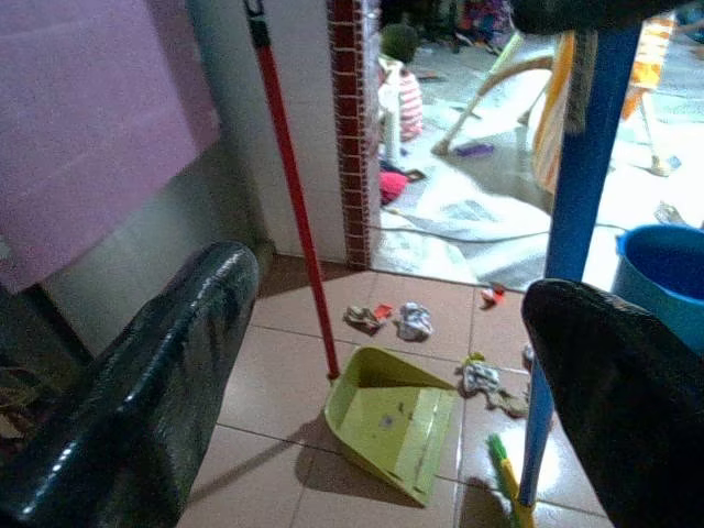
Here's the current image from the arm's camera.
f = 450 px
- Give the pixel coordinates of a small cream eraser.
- not visible
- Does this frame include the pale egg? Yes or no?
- no
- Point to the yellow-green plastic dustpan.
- (395, 418)
